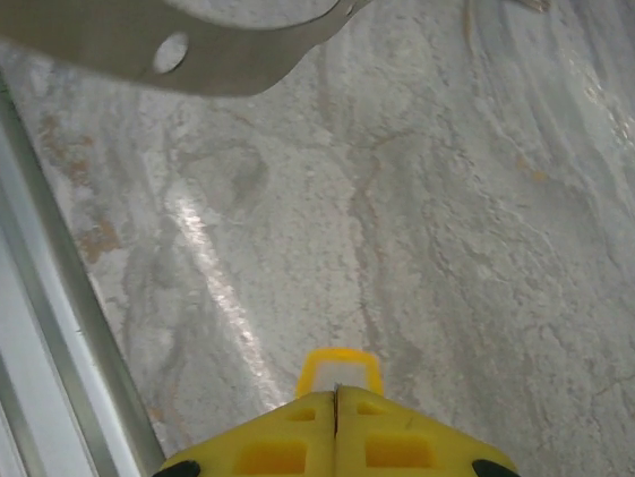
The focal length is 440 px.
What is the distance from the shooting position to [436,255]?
15.6 centimetres

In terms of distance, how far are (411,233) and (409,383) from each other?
0.053 meters

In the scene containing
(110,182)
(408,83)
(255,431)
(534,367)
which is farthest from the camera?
(110,182)

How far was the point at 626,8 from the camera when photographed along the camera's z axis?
0.502 feet

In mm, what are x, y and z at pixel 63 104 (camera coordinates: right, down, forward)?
(-111, -59, 197)

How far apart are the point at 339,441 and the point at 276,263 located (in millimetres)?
104

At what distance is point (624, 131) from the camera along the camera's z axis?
14.8 cm

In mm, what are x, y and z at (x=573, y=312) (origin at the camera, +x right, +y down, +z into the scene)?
(86, 25, 145)

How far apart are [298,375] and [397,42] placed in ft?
0.429

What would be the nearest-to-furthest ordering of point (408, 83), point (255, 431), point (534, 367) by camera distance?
point (255, 431), point (534, 367), point (408, 83)

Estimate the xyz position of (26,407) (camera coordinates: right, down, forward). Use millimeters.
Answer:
(-120, 70, 184)

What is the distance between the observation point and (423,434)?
70 millimetres

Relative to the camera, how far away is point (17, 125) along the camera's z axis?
7.99 inches

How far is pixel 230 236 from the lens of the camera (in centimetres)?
17.3

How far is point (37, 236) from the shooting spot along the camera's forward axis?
0.193 metres

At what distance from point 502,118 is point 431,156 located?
2.8 centimetres

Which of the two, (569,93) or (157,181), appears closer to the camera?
(569,93)

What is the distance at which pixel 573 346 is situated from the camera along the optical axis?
143mm

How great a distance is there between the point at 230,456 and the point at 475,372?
0.352 feet

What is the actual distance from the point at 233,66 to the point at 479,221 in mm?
110

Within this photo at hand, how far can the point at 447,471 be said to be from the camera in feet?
0.194

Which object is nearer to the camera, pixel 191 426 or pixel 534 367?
pixel 534 367
